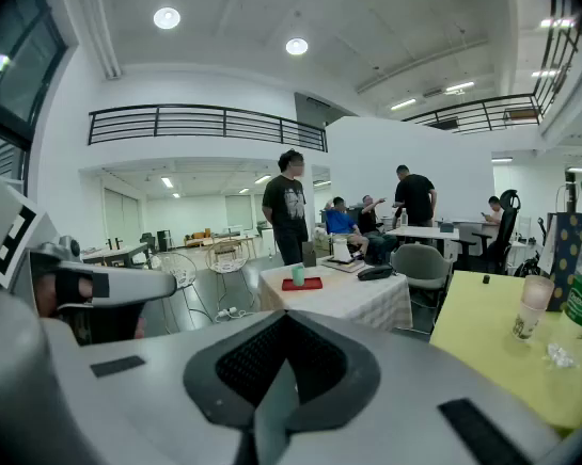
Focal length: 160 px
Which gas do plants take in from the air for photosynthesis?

Carbon dioxide

Of the office chair seen at 422,270 and the surface at 390,292, which is a longer way from the camera?

The office chair seen at 422,270 is more distant.

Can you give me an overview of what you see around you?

I see a bright, white-walled room with a high ceiling and a railed upper level. Several people are standing or sitting near tables and chairs towards the back. Closer to me are a table with a light cloth holding a red tray and other items, and a yellow-topped table on the right.

The cup seen at 297,275 closer than the surface at 357,155?

Yes

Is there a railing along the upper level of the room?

Yes, a black one.

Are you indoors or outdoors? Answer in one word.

Indoors

